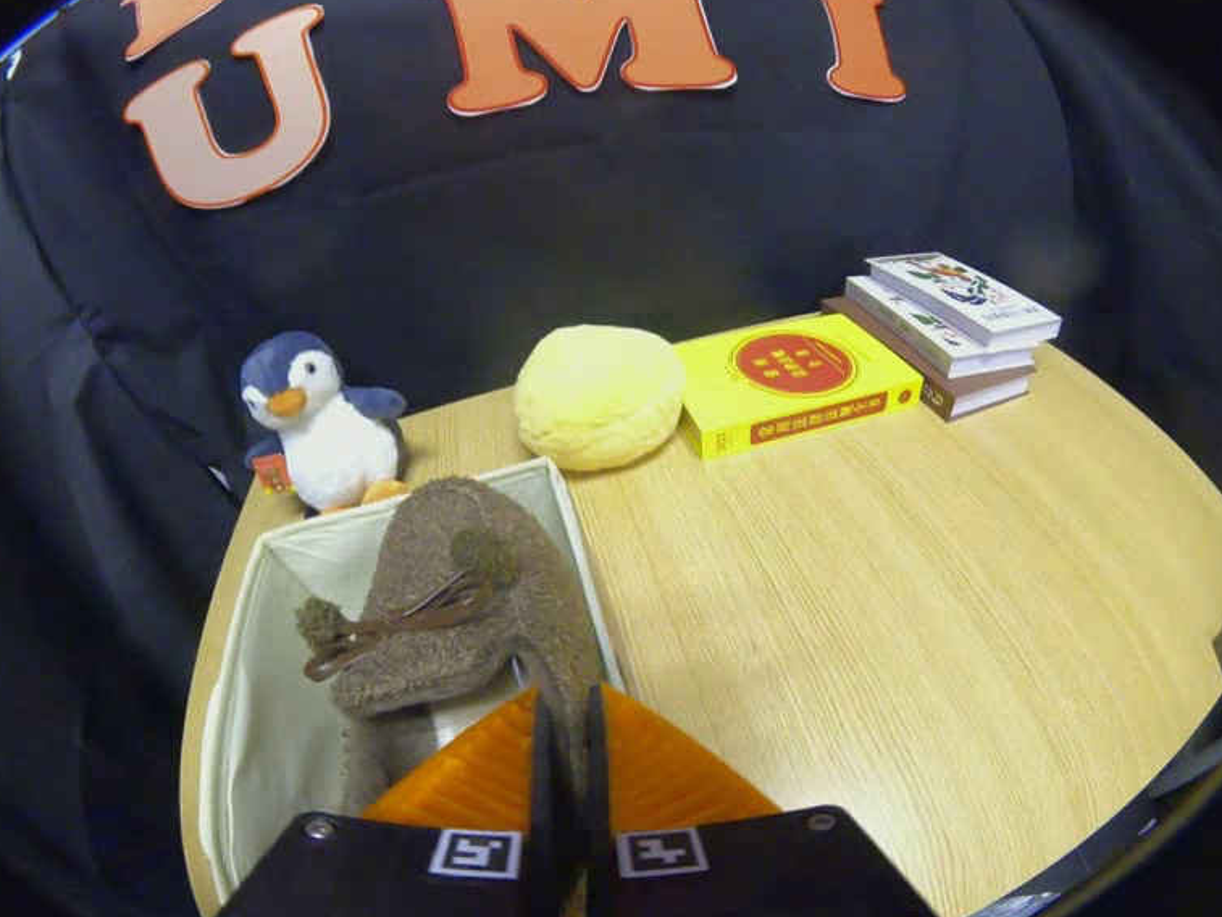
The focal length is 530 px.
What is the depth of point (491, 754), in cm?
10.2
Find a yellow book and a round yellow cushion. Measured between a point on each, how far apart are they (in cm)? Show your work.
Yellow book: pixel (795, 381), depth ≈ 50.8 cm
Round yellow cushion: pixel (601, 394), depth ≈ 44.7 cm
Offset across the image ≈ 20.8 cm
Depth offset = 50.8 - 44.7 = 6.1 cm
Distance = √(offset across the image² + depth offset²) = √(20.8² + 6.1²) = 21.7 cm
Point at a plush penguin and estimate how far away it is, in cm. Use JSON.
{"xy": [325, 423], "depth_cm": 47.9}
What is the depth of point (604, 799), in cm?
8.4
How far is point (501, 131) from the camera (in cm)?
49.6
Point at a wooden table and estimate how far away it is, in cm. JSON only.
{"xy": [896, 615], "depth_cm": 32.9}
